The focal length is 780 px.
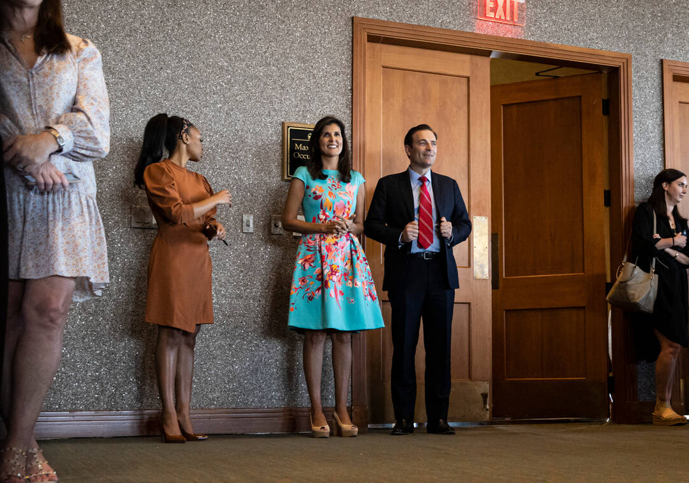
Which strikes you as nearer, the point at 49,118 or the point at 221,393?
the point at 49,118

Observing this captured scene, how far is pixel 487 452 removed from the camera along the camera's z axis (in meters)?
2.77

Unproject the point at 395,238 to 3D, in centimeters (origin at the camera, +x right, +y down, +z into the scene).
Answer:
(25, -1, 374)

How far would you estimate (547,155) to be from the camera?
17.2 feet

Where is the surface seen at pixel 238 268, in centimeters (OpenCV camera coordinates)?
(-54, 14, 399)

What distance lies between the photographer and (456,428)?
4185 mm

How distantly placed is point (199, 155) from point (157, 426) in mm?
1307

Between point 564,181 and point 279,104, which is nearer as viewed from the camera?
point 279,104

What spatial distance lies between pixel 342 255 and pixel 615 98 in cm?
233

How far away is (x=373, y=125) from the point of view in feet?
14.5

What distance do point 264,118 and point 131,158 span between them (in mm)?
726

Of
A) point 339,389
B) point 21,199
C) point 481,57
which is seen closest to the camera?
point 21,199

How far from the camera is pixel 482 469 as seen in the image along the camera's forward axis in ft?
7.37

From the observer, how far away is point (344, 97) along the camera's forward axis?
4.32 m

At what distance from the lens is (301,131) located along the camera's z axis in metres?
4.19

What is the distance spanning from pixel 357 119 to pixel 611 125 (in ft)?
5.83

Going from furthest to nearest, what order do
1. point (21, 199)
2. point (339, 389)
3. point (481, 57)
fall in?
1. point (481, 57)
2. point (339, 389)
3. point (21, 199)

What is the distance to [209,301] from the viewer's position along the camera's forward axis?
351 centimetres

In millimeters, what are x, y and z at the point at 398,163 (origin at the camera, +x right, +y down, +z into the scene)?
(313, -449, 4491)

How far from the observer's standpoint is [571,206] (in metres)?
5.10

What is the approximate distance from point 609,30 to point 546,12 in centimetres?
46

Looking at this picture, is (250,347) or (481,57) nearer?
(250,347)

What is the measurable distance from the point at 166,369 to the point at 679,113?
3.75 metres
